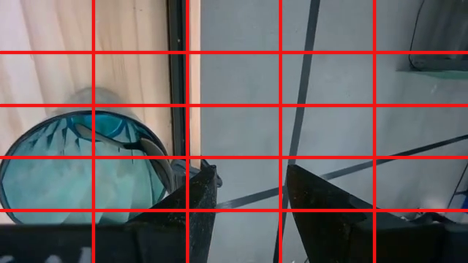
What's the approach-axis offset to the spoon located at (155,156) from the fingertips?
Close to 50 millimeters.

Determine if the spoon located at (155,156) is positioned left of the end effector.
Yes

